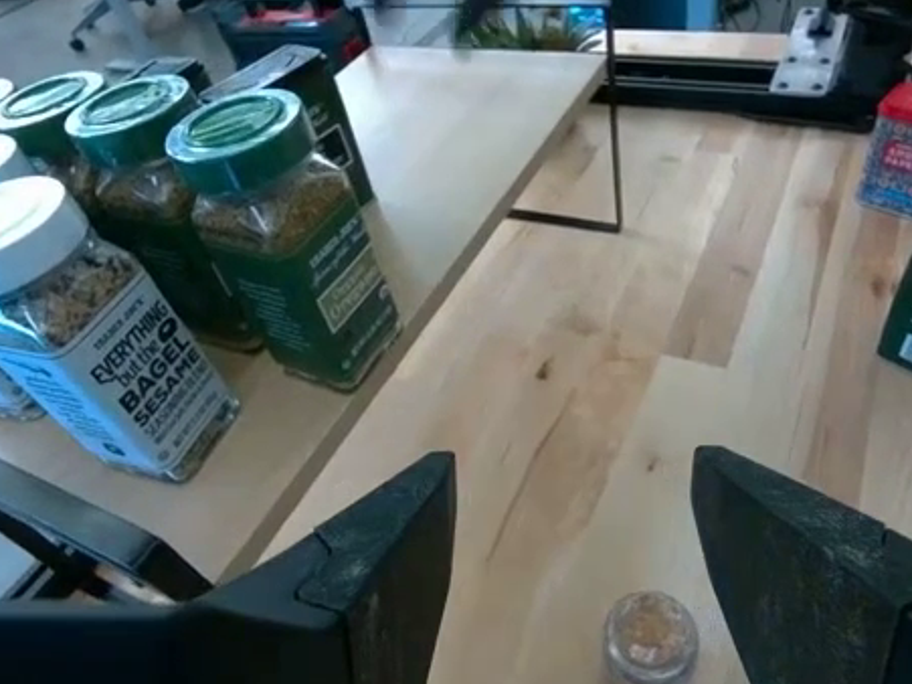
[INFO] the white-lidded jar @ (65, 310) left/right of gripper: Left
[INFO] TCP to the white-lidded jar @ (65, 310) along tool axis: 8.9 centimeters
[INFO] the white-lidded jar @ (65, 310) vertical alignment error from the gripper axis, hand camera: Up 0.5 centimeters
